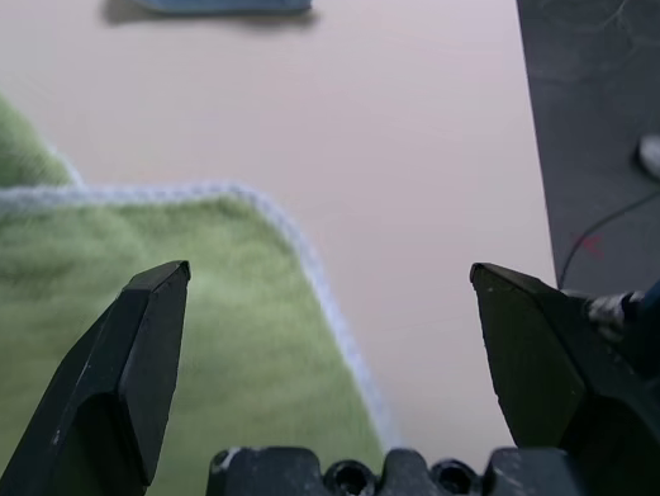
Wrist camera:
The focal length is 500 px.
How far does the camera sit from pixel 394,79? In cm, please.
It's roughly 34.8 centimeters from the lens.
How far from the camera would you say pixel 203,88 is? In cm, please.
Pixel 203,88 sits about 32.8 centimeters away.
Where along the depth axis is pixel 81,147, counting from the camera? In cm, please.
It's roughly 29.0 centimeters from the lens.
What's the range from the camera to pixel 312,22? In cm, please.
The depth is 38.2 centimeters.
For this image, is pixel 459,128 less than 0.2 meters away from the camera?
No
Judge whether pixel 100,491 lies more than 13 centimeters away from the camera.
No
